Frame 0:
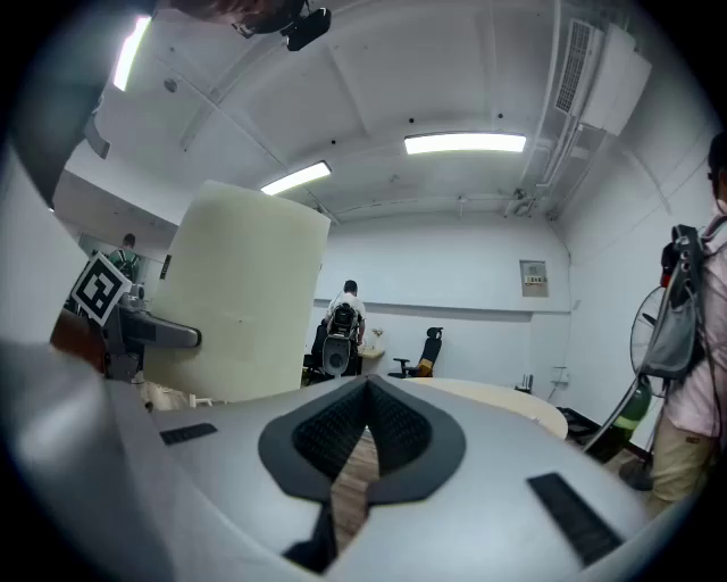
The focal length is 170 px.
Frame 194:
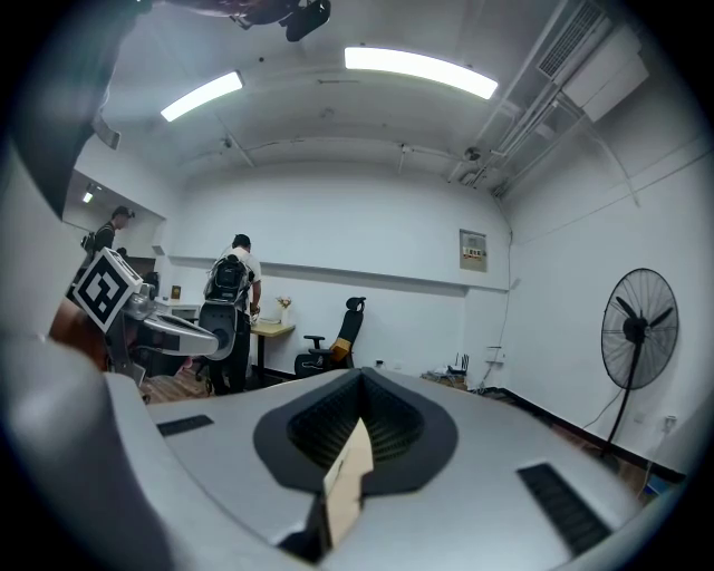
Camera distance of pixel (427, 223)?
6.4 ft
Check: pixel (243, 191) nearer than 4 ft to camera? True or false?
false
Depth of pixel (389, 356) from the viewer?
6.3 ft
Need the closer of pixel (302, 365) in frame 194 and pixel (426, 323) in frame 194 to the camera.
pixel (302, 365) in frame 194
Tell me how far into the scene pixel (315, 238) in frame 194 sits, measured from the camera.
6.4 ft
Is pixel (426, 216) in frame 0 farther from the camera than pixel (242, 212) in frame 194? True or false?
true
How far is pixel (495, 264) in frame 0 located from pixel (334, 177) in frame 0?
9.0 ft
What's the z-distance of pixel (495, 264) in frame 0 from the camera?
6.9 ft
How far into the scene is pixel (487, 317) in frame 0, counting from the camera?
6.9 ft
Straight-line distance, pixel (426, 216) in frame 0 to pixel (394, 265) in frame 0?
3.3 ft
